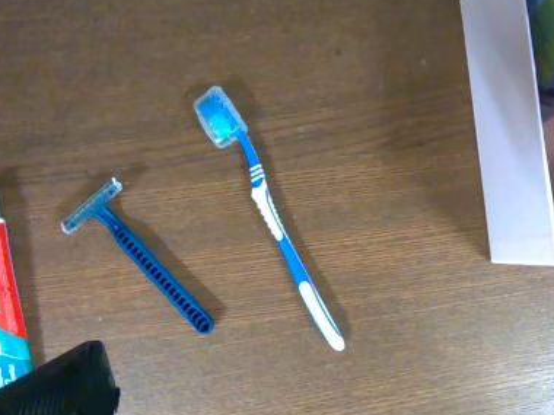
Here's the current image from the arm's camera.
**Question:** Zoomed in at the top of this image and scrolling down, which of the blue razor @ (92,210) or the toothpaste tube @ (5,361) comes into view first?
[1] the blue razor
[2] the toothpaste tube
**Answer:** 1

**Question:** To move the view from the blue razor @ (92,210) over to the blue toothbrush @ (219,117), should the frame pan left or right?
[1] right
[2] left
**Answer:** 1

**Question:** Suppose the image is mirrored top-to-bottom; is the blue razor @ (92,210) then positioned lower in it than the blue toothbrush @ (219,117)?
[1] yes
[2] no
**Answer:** 2

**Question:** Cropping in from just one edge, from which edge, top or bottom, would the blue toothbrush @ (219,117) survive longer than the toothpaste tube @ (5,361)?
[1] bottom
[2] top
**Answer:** 1

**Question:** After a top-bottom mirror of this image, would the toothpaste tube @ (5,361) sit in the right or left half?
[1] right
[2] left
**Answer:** 2

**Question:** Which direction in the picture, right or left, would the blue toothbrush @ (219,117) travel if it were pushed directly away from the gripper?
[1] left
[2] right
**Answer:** 1

